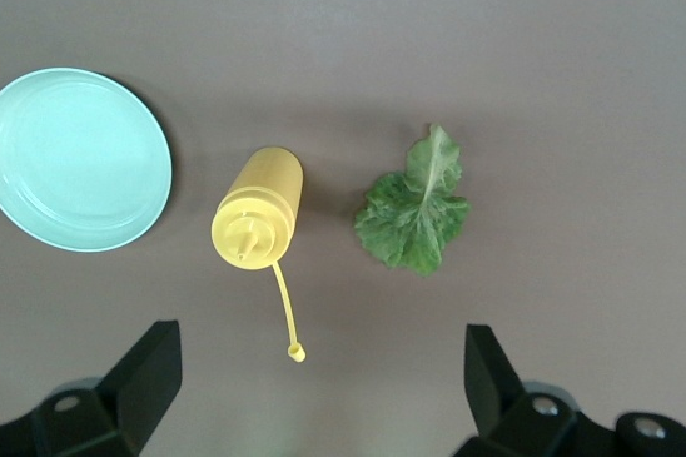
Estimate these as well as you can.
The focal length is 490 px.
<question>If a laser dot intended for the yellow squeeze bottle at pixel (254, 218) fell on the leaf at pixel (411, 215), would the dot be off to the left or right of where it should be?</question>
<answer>right</answer>
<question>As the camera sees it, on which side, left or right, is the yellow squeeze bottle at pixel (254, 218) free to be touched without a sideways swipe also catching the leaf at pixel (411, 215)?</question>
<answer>left</answer>
